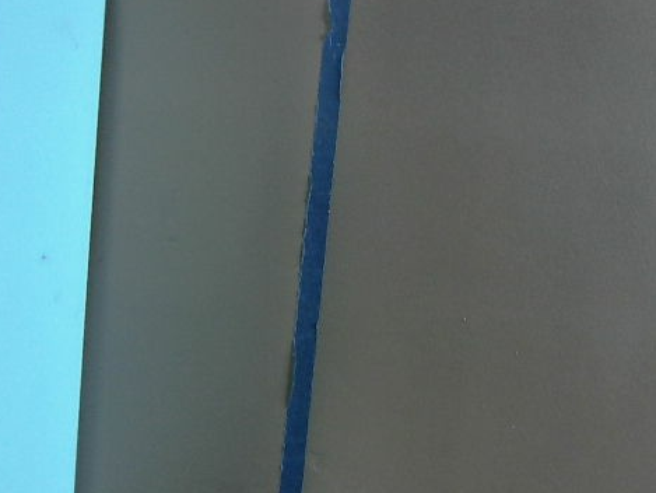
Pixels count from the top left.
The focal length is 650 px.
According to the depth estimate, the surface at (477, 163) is 28.2 centimetres from the camera.
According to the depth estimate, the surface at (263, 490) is 29.7 centimetres from the camera.
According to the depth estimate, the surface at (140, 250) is 29.7 centimetres from the camera.
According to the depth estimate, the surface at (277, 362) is 29.4 centimetres from the camera.
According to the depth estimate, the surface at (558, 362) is 28.3 centimetres from the camera.
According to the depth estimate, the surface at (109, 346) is 30.0 centimetres from the camera.
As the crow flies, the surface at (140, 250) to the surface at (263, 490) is 12.3 centimetres.
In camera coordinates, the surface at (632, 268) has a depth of 27.8 centimetres.
